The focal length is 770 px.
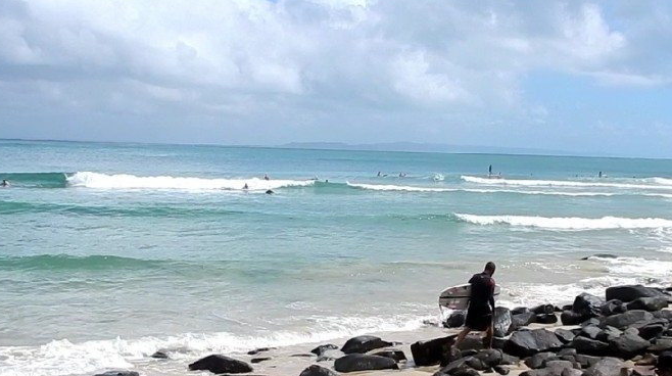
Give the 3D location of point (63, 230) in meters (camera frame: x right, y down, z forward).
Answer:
(-9.87, 1.55, 28.56)

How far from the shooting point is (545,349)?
37.5 ft

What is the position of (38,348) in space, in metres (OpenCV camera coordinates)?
(-4.57, 2.48, 12.09)

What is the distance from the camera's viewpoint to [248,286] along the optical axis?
58.0 feet

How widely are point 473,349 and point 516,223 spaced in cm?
2323

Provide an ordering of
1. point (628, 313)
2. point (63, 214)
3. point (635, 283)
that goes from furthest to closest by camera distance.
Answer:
point (63, 214) → point (635, 283) → point (628, 313)

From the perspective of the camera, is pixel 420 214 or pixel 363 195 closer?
pixel 420 214

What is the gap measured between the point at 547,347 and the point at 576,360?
0.98 meters

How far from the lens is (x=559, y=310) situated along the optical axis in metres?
15.0

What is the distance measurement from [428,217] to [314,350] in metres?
23.3

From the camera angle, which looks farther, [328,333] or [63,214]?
[63,214]

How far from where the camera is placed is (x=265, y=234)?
2753 centimetres

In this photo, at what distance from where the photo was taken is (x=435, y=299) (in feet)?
54.5

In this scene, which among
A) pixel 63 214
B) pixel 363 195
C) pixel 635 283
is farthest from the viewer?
pixel 363 195

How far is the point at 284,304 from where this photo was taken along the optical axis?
15.8 metres

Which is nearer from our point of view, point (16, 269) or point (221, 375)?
point (221, 375)

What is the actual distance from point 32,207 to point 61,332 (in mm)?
25104

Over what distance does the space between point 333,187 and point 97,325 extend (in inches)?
1730

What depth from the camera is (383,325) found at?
14.3m

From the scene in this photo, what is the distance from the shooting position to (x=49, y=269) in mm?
19728

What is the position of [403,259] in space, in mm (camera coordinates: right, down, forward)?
(1977, 2063, 22234)

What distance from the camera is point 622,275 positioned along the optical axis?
19.8m

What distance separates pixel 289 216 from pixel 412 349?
2318cm
